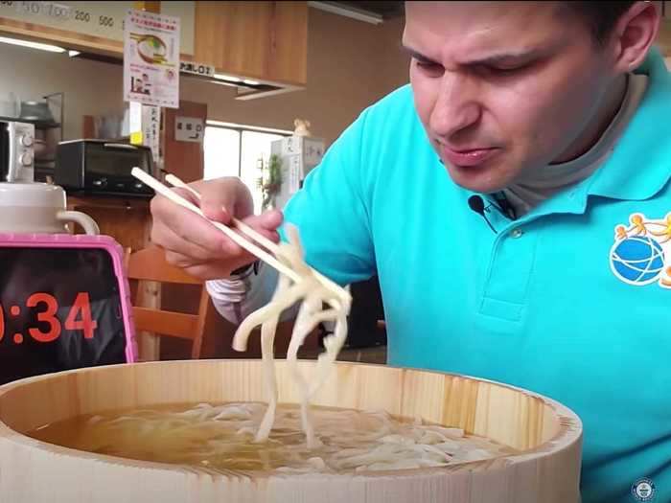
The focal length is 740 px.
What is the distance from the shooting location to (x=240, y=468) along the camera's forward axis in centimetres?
61

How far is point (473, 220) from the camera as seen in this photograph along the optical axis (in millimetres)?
1025

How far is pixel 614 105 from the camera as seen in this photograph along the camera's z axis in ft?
3.16

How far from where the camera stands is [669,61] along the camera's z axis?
1361mm

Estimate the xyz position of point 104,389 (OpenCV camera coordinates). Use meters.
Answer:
(-0.23, 0.14, 0.73)

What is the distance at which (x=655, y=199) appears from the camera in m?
0.93

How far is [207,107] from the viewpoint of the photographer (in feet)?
14.5

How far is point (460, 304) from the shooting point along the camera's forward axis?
1.03 m

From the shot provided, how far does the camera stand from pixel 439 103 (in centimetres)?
68

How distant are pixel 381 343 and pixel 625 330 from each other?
24.6 inches

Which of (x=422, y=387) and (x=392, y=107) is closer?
(x=422, y=387)

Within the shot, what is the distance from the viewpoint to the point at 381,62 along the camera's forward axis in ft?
16.9

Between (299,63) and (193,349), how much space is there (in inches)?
96.9

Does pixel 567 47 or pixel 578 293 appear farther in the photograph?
pixel 578 293

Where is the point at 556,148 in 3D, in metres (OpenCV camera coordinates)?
(0.24, -0.11, 0.79)

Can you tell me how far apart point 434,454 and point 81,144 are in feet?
7.21

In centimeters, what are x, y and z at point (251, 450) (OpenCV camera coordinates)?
(-8, 18, 66)

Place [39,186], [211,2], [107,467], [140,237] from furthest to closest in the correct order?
[140,237] > [39,186] > [107,467] > [211,2]

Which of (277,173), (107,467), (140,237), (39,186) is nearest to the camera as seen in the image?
(107,467)

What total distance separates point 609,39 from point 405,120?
47 centimetres

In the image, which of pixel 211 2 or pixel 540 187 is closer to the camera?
pixel 211 2

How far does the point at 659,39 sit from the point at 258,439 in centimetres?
62

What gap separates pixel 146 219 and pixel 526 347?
1.35 m
